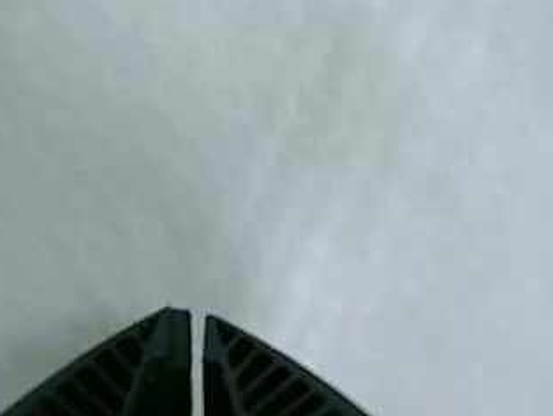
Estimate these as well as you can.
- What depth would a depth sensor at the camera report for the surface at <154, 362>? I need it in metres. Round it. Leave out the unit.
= 0.11
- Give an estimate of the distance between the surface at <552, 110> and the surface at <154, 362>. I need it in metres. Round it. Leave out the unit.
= 0.08
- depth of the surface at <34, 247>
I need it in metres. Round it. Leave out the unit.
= 0.14
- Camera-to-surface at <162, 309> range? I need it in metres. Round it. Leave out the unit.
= 0.13
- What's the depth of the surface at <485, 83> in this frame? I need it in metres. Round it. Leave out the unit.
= 0.14
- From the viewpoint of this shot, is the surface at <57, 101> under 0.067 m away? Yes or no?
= no
